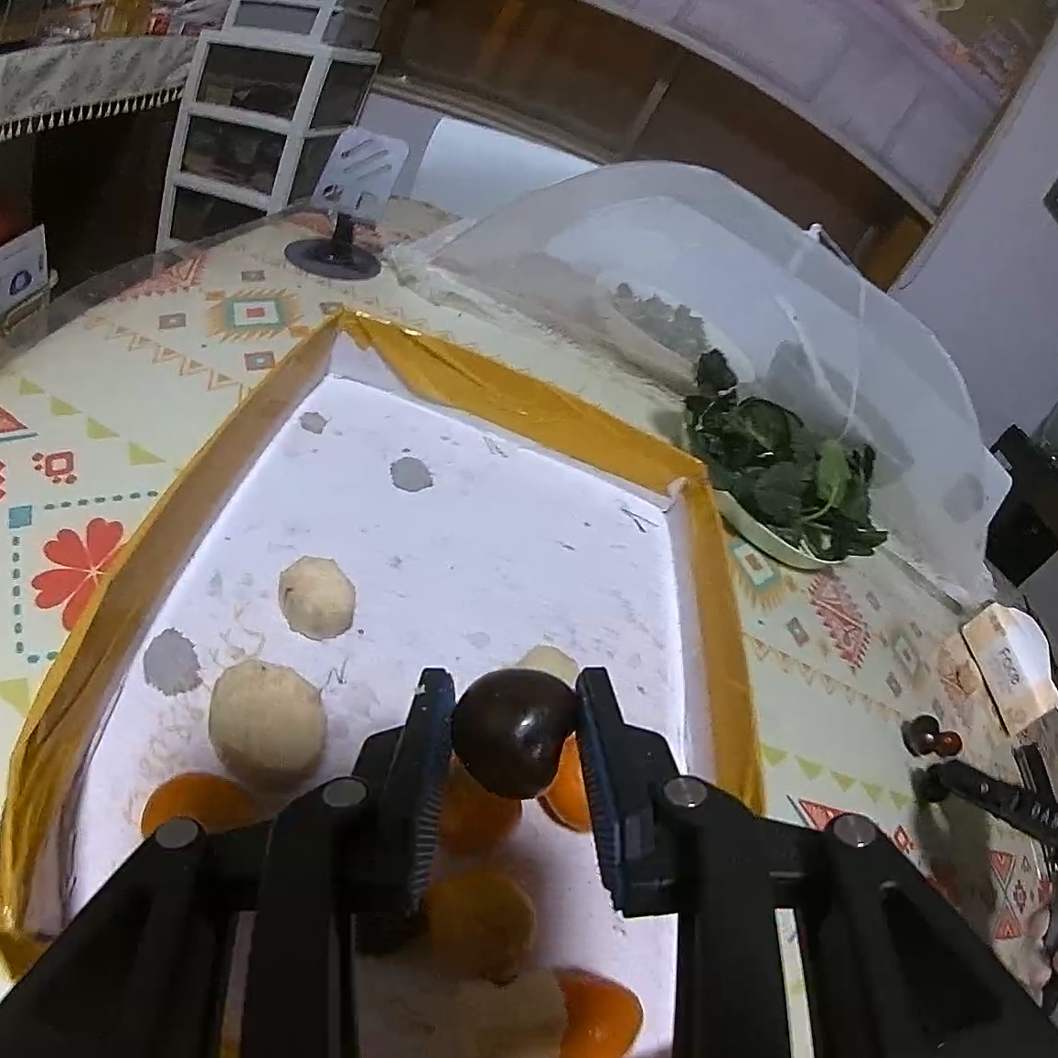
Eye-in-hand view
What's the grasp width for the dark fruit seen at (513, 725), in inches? 1.0 inches
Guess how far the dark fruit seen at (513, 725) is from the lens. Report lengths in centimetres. 11.3 centimetres
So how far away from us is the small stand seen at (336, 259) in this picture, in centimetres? 40.3 centimetres
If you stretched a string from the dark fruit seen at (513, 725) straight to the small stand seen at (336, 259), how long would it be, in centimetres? 42.1 centimetres
